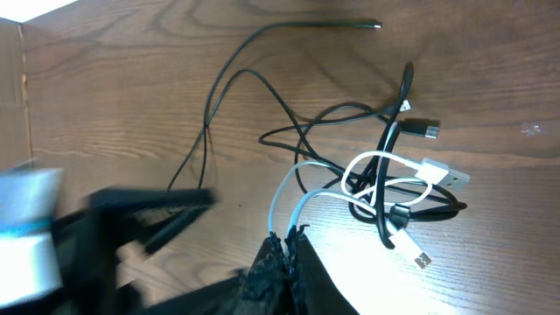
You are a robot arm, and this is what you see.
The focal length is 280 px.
### i need the depth for pixel (465, 213)
I'd estimate 0.326 m.

### For this image, determine the depth of pixel (150, 277).
Close to 0.598 m.

### Do you think pixel (380, 271) or pixel (136, 76) is closer to the camera?
It looks like pixel (380, 271) is nearer.

